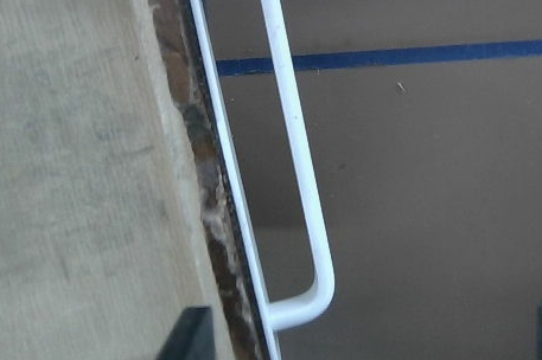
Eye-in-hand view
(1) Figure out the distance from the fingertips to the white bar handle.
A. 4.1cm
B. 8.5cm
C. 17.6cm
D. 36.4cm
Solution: B.
